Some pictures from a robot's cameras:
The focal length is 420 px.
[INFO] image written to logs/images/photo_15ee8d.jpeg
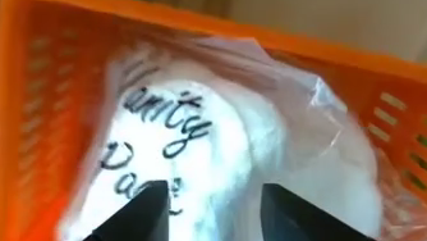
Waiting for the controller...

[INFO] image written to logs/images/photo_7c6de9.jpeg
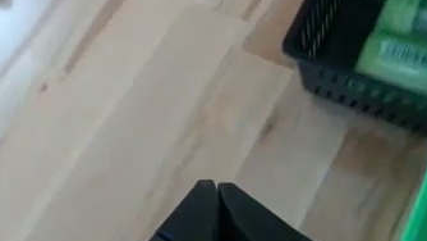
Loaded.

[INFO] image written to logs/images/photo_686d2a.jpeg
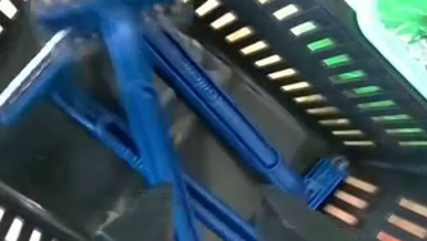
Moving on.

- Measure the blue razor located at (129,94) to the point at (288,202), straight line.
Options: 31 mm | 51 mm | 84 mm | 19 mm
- 51 mm
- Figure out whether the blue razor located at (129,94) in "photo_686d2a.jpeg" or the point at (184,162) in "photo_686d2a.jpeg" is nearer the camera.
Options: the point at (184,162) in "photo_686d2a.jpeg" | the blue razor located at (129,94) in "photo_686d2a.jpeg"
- the blue razor located at (129,94) in "photo_686d2a.jpeg"
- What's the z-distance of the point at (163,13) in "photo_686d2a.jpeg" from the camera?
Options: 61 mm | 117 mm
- 117 mm
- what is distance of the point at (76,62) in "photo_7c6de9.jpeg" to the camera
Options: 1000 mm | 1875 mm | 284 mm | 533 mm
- 284 mm
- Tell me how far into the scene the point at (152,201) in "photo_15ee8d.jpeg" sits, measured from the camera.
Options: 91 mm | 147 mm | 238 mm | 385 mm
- 91 mm
